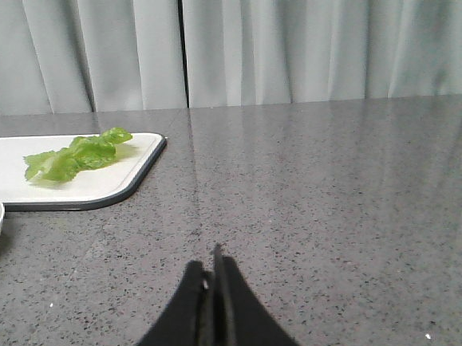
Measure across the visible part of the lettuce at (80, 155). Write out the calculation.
Actual size ≈ 14.6 cm
Edges: (25, 176), (131, 136)
Size in the image = √((131 − 25)² + (176 − 136)²) = 113 px
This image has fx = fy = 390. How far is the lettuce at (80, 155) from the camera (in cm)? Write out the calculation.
Distance from the camera = focal length × actual size ÷ size in the image = 390 × 14.6 ÷ 113 = 50.4 cm
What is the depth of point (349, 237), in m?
0.309
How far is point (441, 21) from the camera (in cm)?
68.5
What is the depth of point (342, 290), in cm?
25.2
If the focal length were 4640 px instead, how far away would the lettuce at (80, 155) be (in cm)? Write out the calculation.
Distance from the camera = focal length × actual size ÷ size in the image = 4640 × 14.6 ÷ 113 = 599.5 cm
